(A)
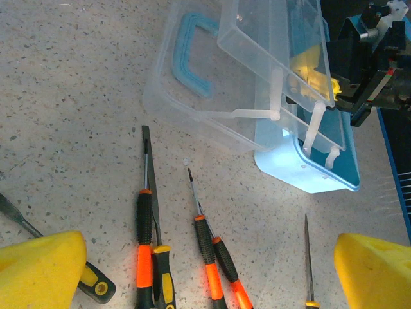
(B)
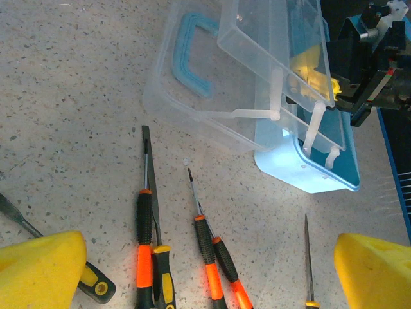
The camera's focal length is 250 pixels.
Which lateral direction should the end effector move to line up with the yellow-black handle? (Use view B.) left
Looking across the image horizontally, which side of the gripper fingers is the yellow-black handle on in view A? left
